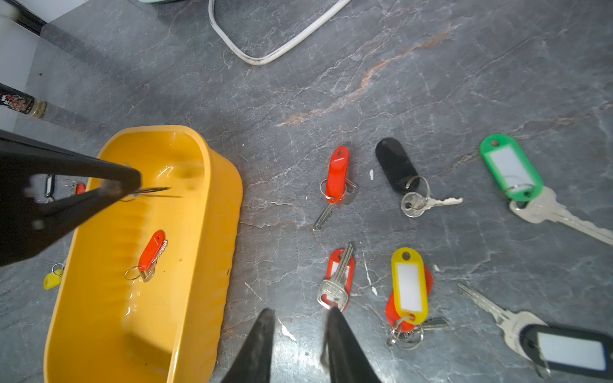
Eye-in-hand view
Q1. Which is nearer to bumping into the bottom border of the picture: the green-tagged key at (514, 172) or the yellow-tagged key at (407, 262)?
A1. the yellow-tagged key

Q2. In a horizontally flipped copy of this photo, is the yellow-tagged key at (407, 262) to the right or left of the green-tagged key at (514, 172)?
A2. right

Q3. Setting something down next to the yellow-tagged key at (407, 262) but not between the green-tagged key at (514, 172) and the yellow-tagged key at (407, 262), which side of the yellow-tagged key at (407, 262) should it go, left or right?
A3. left

